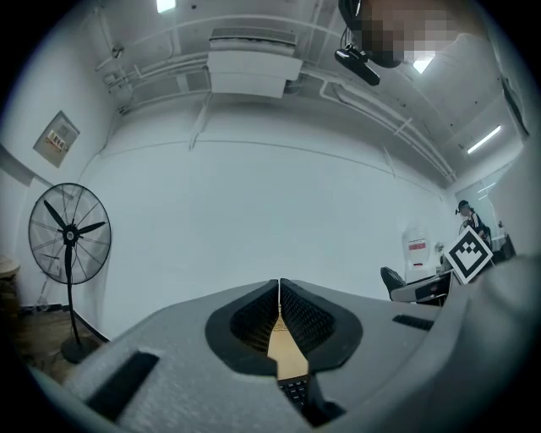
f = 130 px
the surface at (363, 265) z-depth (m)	0.920
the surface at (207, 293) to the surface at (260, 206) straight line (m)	0.691
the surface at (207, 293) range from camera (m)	0.691
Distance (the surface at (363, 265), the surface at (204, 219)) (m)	1.305
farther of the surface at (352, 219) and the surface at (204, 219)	surface at (352, 219)
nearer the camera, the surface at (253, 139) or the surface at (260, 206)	surface at (260, 206)
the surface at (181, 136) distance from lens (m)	1.015
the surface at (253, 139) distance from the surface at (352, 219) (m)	1.201
